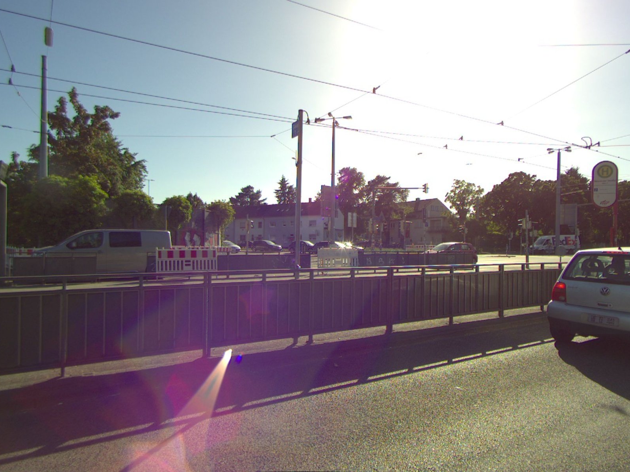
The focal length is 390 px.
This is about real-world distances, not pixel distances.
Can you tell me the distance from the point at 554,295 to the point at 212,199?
1080 inches

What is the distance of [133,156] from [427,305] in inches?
1888

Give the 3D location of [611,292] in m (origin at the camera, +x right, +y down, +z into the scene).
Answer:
(3.96, 0.73, 5.27)

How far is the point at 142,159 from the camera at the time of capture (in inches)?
1908

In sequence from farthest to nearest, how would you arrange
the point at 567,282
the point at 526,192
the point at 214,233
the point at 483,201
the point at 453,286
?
the point at 483,201
the point at 526,192
the point at 214,233
the point at 453,286
the point at 567,282

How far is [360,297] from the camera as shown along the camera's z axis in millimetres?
5705

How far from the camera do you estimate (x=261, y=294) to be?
480 centimetres

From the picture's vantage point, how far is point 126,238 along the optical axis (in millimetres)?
14405

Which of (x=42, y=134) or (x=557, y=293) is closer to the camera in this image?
(x=557, y=293)

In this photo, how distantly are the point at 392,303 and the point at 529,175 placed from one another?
85544 millimetres

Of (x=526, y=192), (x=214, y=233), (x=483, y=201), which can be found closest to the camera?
(x=214, y=233)

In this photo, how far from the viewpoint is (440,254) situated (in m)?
20.6

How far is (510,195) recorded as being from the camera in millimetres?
67659

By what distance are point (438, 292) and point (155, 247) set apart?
973 centimetres

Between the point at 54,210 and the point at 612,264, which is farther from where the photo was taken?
the point at 54,210

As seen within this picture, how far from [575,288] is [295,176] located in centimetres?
430

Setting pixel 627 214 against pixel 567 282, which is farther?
pixel 627 214

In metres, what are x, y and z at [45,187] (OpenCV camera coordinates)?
(-13.62, -2.34, 19.29)

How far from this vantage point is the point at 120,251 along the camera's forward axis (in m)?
14.2

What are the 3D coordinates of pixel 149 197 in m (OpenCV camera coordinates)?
(-9.82, -2.20, 22.78)

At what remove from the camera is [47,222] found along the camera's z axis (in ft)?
63.0

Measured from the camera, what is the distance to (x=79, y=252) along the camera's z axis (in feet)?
44.3

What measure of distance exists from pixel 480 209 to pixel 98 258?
68.9 meters
